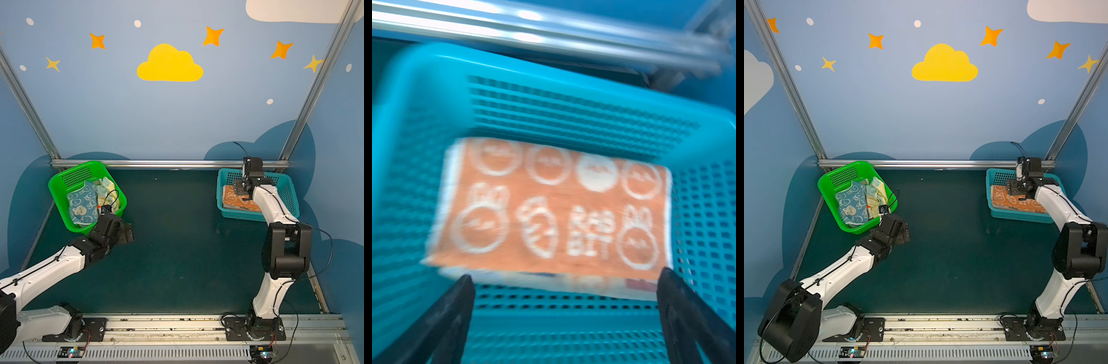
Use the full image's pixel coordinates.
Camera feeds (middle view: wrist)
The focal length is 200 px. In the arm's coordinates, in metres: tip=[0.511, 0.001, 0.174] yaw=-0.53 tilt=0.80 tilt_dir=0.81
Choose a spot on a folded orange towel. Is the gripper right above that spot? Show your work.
Folded orange towel: pixel (554, 214)
Spot straight below the gripper: (527, 259)
Gap right in the image ≈ 0.028 m
Gap up in the image ≈ 0.043 m
Image right, in the arm's axes = (cos(yaw), sin(yaw)) = (cos(-0.53), sin(-0.53)) = (0.863, -0.506)
Image up, in the arm's axes = (-sin(yaw), cos(yaw)) = (0.506, 0.863)
Move = gap right · image right + gap up · image up = 0.028 · (0.863, -0.506) + 0.043 · (0.506, 0.863) = (0.046, 0.023) m
New position = tip + move = (0.511, 0.001) + (0.046, 0.023) = (0.557, 0.024) m
Length of the move = √(0.046² + 0.023²) = 0.051 m
Lined up (within 0.02 m)? 0.051 ≥ 0.02, so no
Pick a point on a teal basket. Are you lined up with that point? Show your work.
Teal basket: pixel (416, 79)
Spot straight below the gripper: (527, 259)
Gap right in the image ≈ -0.101 m
Gap up in the image ≈ 0.133 m
Image right, in the arm's axes = (cos(yaw), sin(yaw)) = (cos(-0.53), sin(-0.53)) = (0.863, -0.506)
Image up, in the arm's axes = (-sin(yaw), cos(yaw)) = (0.506, 0.863)
Move = gap right · image right + gap up · image up = -0.101 · (0.863, -0.506) + 0.133 · (0.506, 0.863) = (-0.020, 0.166) m
New position = tip + move = (0.511, 0.001) + (-0.020, 0.166) = (0.491, 0.167) m
Length of the move = √((-0.020)² + 0.166²) = 0.167 m
Lined up (within 0.02 m)? 0.167 ≥ 0.02, so no
